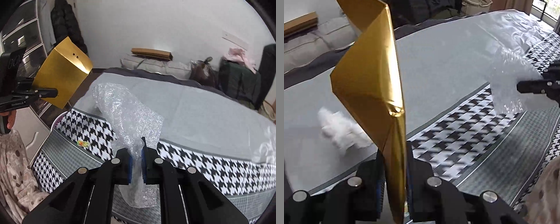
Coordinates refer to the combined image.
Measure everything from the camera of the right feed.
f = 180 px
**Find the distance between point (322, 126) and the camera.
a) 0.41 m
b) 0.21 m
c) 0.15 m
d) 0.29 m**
d

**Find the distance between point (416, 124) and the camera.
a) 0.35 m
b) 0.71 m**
a

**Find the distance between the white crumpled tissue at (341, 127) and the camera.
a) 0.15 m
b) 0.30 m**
b

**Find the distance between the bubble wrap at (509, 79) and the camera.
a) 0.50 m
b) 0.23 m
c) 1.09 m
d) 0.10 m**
b

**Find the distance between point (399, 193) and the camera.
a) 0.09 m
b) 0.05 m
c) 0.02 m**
a

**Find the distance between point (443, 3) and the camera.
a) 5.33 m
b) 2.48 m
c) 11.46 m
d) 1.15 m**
d

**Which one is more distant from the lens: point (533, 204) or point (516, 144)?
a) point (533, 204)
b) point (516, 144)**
b

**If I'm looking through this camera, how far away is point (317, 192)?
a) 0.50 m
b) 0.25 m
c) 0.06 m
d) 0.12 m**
b

